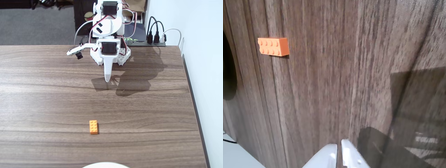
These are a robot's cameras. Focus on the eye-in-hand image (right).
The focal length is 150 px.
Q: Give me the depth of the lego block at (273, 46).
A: 149 millimeters
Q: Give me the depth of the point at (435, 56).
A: 92 millimeters
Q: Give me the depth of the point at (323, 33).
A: 127 millimeters
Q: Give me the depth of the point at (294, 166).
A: 226 millimeters
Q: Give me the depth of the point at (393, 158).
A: 127 millimeters
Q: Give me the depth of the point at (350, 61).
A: 121 millimeters
